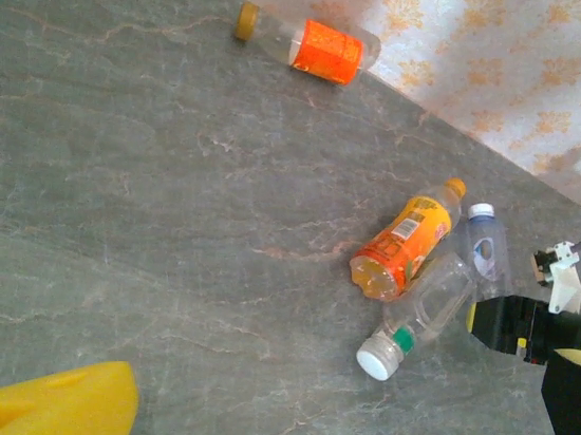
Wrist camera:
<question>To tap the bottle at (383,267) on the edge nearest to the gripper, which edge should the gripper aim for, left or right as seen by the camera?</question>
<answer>left</answer>
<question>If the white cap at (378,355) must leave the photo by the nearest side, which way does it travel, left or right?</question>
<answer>right</answer>
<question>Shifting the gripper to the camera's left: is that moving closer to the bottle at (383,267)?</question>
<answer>no</answer>
